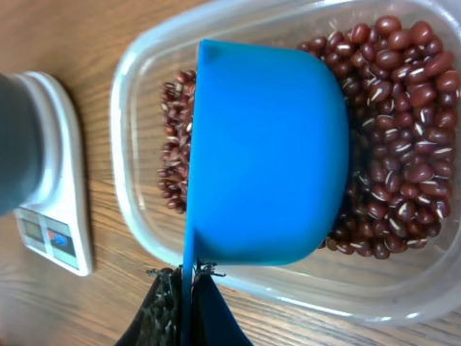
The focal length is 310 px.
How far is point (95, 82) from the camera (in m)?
0.30
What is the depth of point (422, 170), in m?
0.11
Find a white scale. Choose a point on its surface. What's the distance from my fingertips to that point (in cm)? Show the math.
Where the fingertips would meet: pixel (191, 286), depth ~ 9.5 cm
White scale: pixel (51, 215), depth ~ 34.8 cm
Forward = object depth - fingertip depth = 34.8 - 9.5 = 25.3 cm
Right of the fingertips ~ -15.8 cm
Down from the fingertips ~ 1.5 cm
Straight-line distance = sqrt(forward**2 + right**2 + down**2) = sqrt(25.3**2 + (-15.8)**2 + 1.5**2) = 29.9 cm
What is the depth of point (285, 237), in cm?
9.9
